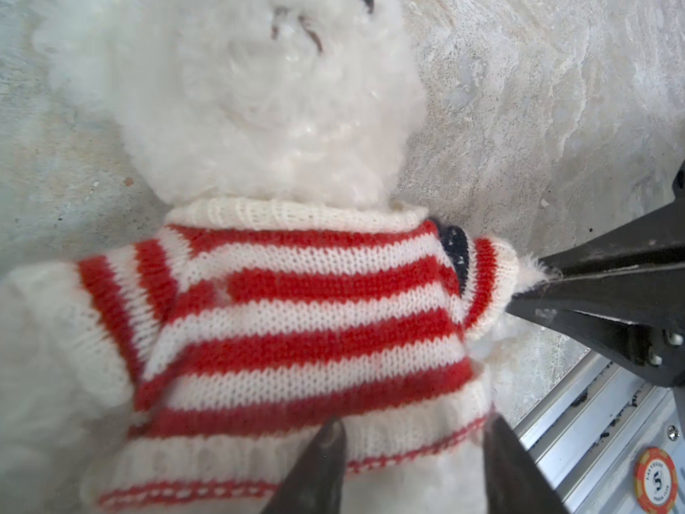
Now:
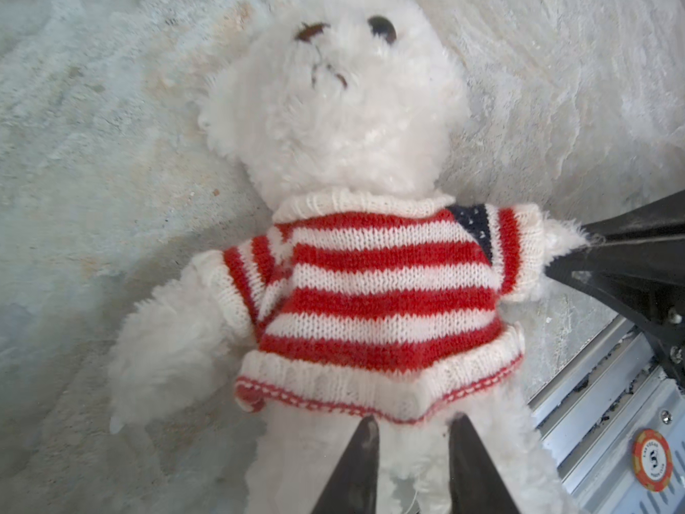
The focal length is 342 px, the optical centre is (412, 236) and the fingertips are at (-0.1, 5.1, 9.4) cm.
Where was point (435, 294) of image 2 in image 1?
[400, 331]
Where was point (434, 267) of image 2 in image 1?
[402, 298]
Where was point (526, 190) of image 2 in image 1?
[522, 175]
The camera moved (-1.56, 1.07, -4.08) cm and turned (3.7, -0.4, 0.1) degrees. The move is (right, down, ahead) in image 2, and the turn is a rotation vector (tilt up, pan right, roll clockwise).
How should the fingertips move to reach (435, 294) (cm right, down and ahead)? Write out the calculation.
Same point in image 1: (400, 331)
Lens distortion: small
Without the rotation = (400, 331) rotated by (-3.7, 0.4, -0.1) degrees = (402, 355)
Disparity in y = 355 - 294 = 61 px
Pixels from centre = 355 - 236 = 119 px
Depth = (focal length · move down - pixels from centre · move ahead) / disparity = (342 · 1.07 - 119 · (-4.08)) / 61 = (365.94 - (-485.52)) / 61 = 851.46 / 61 = 14.0 cm
Right of the camera ≈ 0.9 cm
Down from the camera ≈ 2.2 cm
Offset = (right, down, depth) - fingertips = (0.9, 2.2, 14.0) - (-0.1, 5.1, 9.4) = (1.0, -2.9, 4.6) cm
Between the fingers? no
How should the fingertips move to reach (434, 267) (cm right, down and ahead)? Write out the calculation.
Same point in image 1: (402, 298)
Lens distortion: small
Without the rotation = (402, 298) rotated by (-3.7, 0.4, -0.1) degrees = (404, 321)
Disparity in y = 321 - 267 = 54 px
Pixels from centre = 321 - 236 = 85 px
Depth = (focal length · move down - pixels from centre · move ahead) / disparity = (342 · 1.07 - 85 · (-4.08)) / 54 = (365.94 - (-346.8)) / 54 = 712.74 / 54 = 13.2 cm
Right of the camera = (x - centre x) · depth / focal length = (434 - 412) · 13.2 / 342 = 0.8 cm
Down from the camera = (y - centre y) · depth / focal length = (267 - 236) · 13.2 / 342 = 1.2 cm
Offset = (right, down, depth) - fingertips = (0.8, 1.2, 13.2) - (-0.1, 5.1, 9.4) = (0.9, -3.9, 3.8) cm
Between the fingers? no
